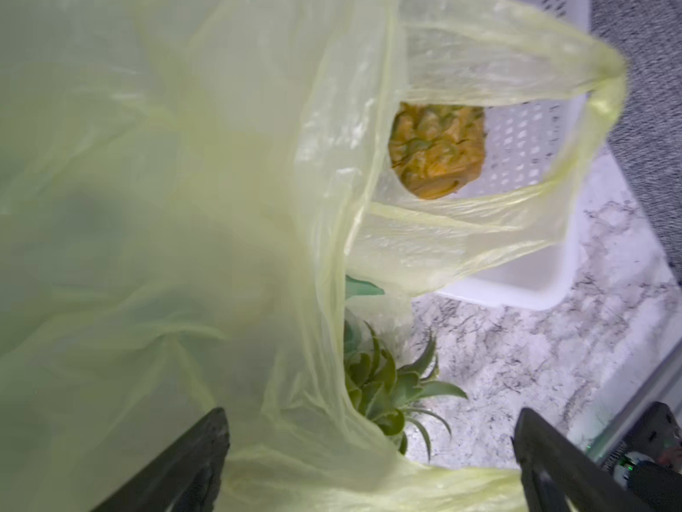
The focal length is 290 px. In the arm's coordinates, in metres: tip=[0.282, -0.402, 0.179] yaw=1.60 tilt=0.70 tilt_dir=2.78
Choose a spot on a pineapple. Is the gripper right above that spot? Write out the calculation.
Pineapple: at (436, 143)
Spot straight below the gripper: (308, 353)
Error right in the image ≈ 0.075 m
Error up in the image ≈ 0.144 m
Image right, in the arm's axes = (cos(yaw), sin(yaw)) = (cos(1.60), sin(1.60)) = (-0.029, 1.000)
Image up, in the arm's axes = (-sin(yaw), cos(yaw)) = (-1.000, -0.029)
Move = error right × image right + error up × image up = 0.075 × (-0.029, 1.000) + 0.144 × (-1.000, -0.029) = (-0.146, 0.071) m
Goal = tip + move = (0.282, -0.402) + (-0.146, 0.071) = (0.136, -0.331) m
Distance to move = √((-0.146)² + 0.071²) = 0.162 m
Lined up (within 0.02 m)? 0.162 ≥ 0.02, so no
